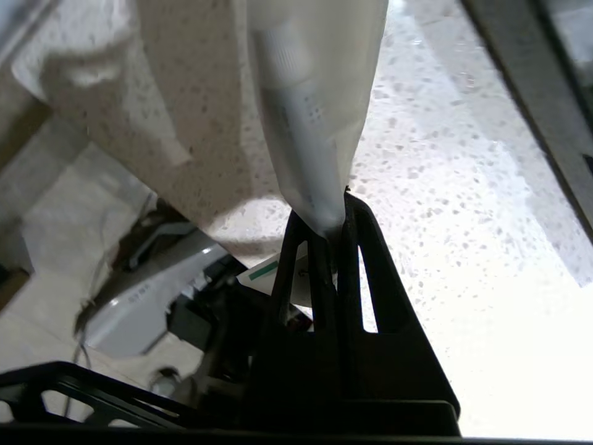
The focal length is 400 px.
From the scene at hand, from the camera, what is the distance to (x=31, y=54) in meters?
0.166

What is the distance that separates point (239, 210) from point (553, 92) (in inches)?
5.92

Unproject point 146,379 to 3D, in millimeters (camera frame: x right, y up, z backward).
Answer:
(-519, -544, -1385)

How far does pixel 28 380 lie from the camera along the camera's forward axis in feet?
0.869

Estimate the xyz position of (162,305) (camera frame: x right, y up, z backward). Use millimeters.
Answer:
(-325, -200, -975)

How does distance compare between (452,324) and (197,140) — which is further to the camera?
(452,324)

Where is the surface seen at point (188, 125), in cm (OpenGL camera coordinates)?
(-4.9, 4.4, -18.5)

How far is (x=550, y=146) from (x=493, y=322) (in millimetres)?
119

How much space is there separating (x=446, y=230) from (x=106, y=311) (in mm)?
907

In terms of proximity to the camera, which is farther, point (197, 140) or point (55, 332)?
point (55, 332)

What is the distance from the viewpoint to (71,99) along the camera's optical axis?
17.5cm

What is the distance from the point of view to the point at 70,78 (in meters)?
0.171

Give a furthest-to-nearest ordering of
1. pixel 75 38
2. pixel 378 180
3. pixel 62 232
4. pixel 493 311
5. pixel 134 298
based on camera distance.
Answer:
pixel 62 232 → pixel 134 298 → pixel 493 311 → pixel 378 180 → pixel 75 38

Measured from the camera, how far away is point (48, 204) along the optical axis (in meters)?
1.051

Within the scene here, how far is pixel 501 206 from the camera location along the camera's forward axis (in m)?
0.226

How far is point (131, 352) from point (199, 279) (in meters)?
0.281

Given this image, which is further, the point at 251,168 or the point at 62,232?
the point at 62,232

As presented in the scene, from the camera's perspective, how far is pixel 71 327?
4.068 ft

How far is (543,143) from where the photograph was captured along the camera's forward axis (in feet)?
0.690

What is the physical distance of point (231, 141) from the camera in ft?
0.626

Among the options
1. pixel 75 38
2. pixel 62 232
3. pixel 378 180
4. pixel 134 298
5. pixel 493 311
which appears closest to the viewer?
pixel 75 38

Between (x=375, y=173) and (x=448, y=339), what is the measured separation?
0.132 m

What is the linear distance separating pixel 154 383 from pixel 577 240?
1415mm
